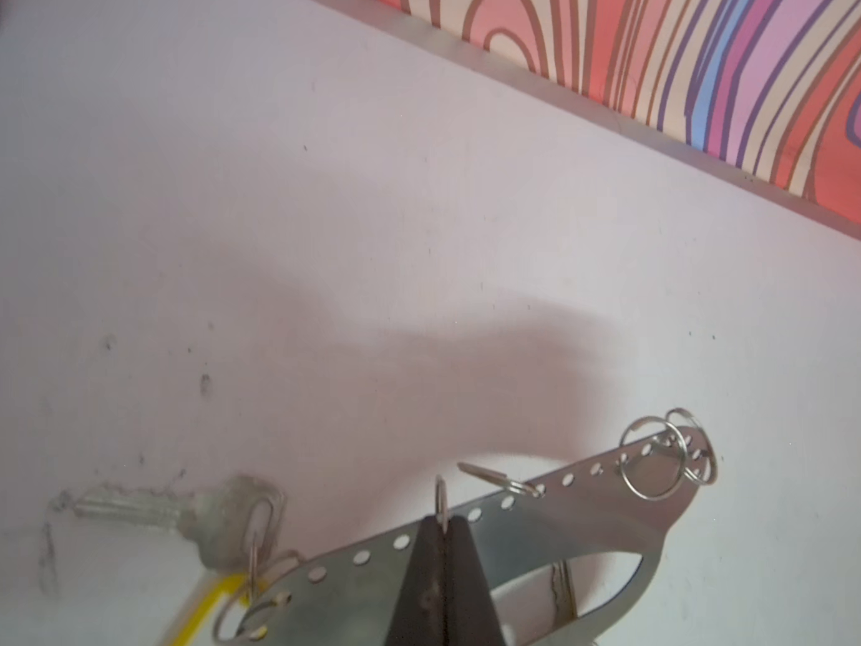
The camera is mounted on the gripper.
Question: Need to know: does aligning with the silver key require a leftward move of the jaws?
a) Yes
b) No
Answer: a)

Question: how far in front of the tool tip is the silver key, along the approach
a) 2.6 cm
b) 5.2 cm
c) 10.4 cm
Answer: a)

